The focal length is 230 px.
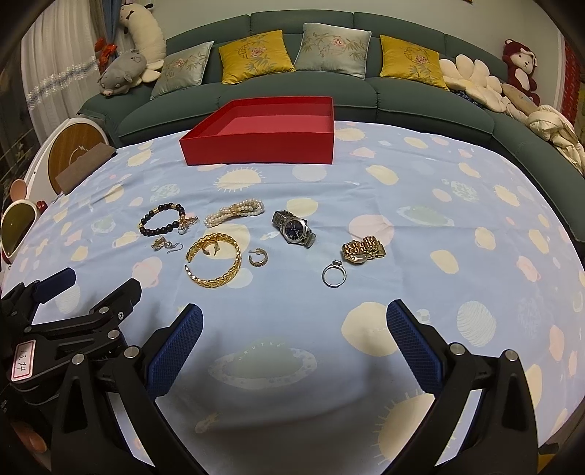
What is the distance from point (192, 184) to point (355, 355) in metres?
0.29

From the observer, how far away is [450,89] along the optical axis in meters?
0.85

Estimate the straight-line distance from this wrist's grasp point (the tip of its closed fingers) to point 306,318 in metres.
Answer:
0.04

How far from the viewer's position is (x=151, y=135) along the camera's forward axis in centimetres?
94.2

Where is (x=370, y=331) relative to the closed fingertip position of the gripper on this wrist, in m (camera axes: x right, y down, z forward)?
(0.057, 0.034, 0.021)

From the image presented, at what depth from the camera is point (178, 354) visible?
0.08 meters

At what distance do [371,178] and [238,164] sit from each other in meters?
0.19

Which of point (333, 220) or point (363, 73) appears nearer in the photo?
point (333, 220)

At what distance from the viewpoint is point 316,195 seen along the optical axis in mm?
261

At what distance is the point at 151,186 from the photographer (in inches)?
12.31

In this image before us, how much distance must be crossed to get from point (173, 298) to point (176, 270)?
32 millimetres

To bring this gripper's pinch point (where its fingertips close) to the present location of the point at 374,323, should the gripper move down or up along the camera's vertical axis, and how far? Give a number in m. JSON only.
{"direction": "down", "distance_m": 0.029}

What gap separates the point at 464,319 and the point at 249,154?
33.4cm

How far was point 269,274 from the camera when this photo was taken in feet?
0.63

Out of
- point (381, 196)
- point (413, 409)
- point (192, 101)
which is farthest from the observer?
point (192, 101)

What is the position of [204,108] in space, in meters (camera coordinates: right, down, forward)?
(-0.411, -0.601, 0.867)

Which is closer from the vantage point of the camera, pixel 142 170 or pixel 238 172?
pixel 238 172

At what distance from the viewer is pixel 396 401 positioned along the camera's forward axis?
0.11m

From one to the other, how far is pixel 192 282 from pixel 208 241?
1.92 inches

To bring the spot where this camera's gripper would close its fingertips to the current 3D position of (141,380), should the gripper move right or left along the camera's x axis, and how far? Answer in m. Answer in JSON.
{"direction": "left", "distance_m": 0.051}

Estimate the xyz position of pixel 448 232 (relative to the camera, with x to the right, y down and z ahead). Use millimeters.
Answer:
(175, -6, 210)

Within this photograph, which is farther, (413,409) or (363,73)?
(363,73)

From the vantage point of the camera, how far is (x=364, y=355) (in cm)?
13.8

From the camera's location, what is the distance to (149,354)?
63 millimetres

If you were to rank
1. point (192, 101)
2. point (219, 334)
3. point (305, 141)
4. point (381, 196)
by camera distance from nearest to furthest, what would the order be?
point (219, 334)
point (381, 196)
point (305, 141)
point (192, 101)

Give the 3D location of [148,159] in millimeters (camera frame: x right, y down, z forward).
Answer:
(-306, -165, 387)

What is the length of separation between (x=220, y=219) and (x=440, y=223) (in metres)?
0.25
